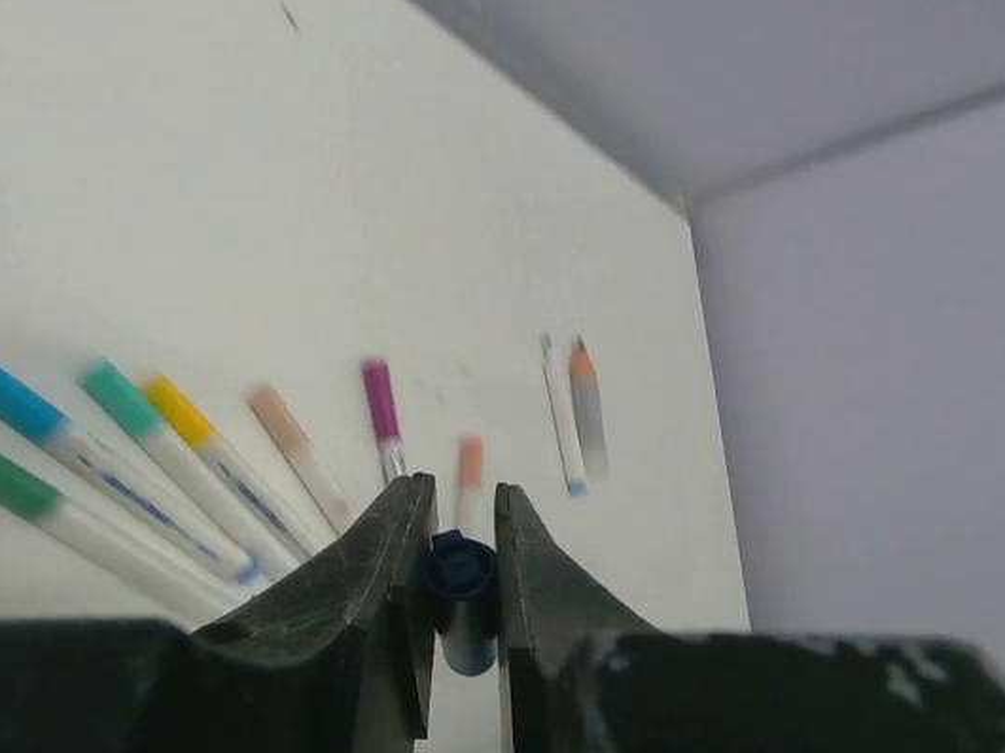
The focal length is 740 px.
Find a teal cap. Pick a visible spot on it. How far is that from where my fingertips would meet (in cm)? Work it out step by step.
Where the fingertips would meet: at (466, 492), depth ≈ 15.0 cm
Teal cap: at (108, 386), depth ≈ 26.2 cm
Ahead = object depth - fingertip depth = 26.2 - 15.0 = 11.2 cm
Right of the fingertips ≈ -13.1 cm
Down from the fingertips ≈ -2.5 cm
Straight-line distance = √(ahead² + right² + down²) = √(11.2² + (-13.1)² + (-2.5)²) = 17.4 cm
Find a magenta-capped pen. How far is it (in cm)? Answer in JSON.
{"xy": [377, 381], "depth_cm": 37.3}
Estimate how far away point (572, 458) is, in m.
0.52
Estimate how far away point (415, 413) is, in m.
0.40
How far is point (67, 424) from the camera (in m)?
0.25
